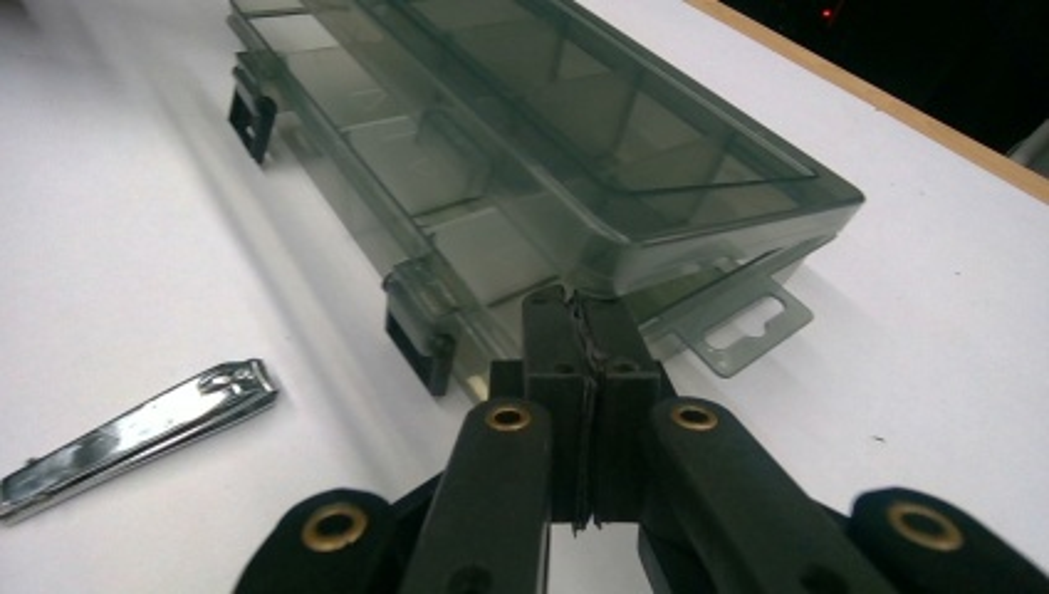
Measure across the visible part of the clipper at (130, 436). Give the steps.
Real size ≈ 1.2 cm
Edges: (121, 417), (143, 462)
Size in the image = √((143 − 121)² + (462 − 417)²) = 50 px
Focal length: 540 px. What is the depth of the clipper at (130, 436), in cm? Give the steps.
Depth = focal length × real size ÷ size in the image = 540 × 1.2 ÷ 50 = 13.0 cm
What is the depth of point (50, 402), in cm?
13.1
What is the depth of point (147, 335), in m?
0.147
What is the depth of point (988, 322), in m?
0.214
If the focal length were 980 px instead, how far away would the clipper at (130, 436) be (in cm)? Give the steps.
Depth = focal length × real size ÷ size in the image = 980 × 1.2 ÷ 50 = 23.5 cm
